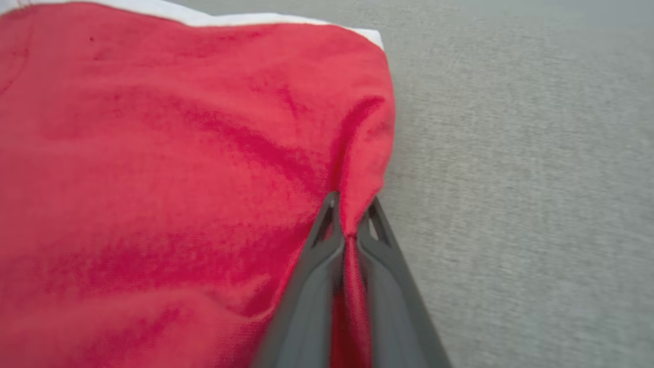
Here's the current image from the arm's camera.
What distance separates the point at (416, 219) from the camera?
About 12.1 centimetres.

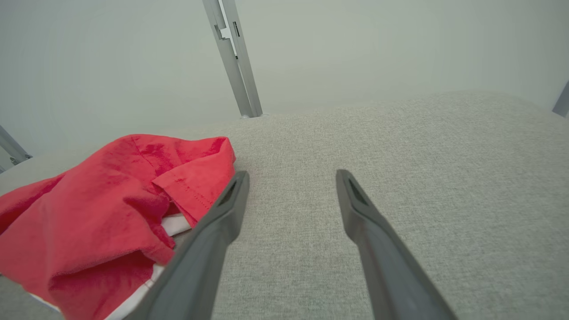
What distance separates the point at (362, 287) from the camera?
About 14.1 centimetres.

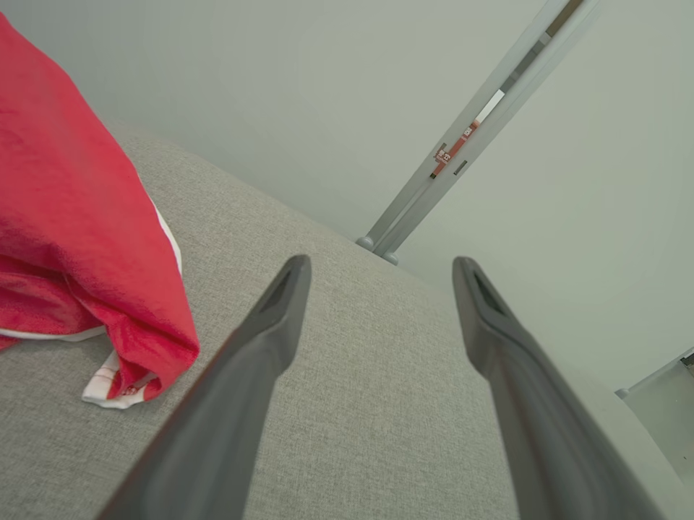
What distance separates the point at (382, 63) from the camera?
About 59.3 centimetres.

